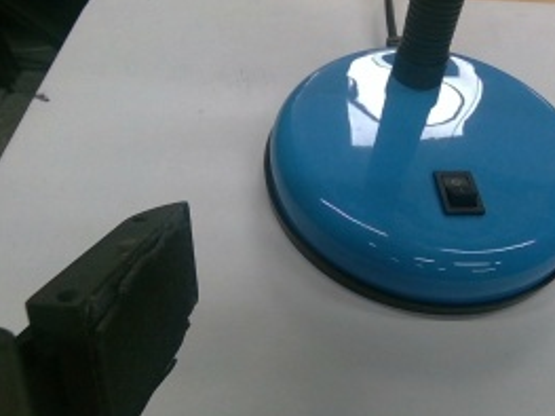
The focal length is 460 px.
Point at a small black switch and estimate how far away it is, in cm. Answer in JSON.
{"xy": [458, 191], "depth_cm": 17.3}
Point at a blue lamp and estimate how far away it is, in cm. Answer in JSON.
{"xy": [427, 165], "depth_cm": 18.3}
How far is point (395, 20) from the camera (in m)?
0.293
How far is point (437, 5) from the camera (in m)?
0.187
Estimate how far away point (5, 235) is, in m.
0.173
